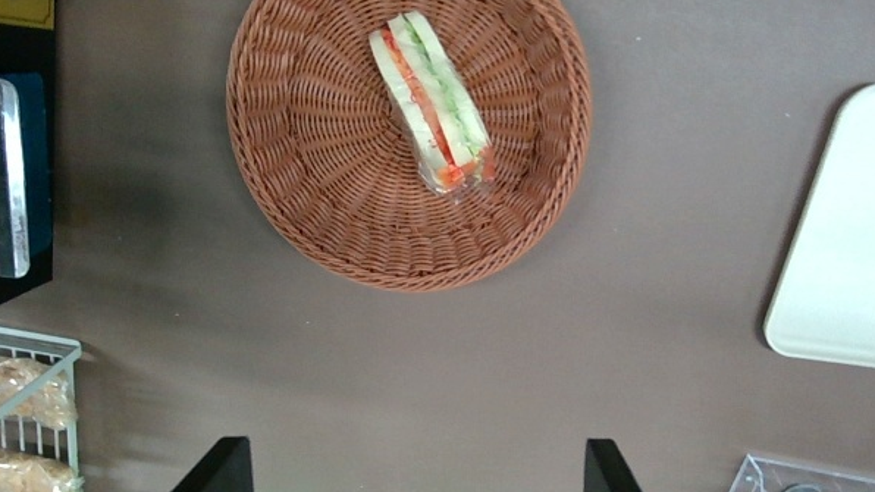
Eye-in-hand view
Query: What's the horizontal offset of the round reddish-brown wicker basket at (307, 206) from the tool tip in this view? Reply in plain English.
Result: Measured left/right from the fingertips, the round reddish-brown wicker basket at (307, 206) sits 5.0 in to the left.
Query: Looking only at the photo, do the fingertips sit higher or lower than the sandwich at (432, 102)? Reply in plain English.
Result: The fingertips are lower in the photo.
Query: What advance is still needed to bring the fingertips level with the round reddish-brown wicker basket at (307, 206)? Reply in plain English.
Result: Along the tool axis, the round reddish-brown wicker basket at (307, 206) sits beyond the tool tip by 14.2 in.
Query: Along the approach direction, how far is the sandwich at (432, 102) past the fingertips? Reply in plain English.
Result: The fingertips would draw even with the sandwich at (432, 102) after a forward move of 10.7 in.
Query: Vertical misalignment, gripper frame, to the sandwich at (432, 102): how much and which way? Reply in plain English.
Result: In the tool frame, the up-or-down offset from the tool line to the sandwich at (432, 102) is 5.0 in up.
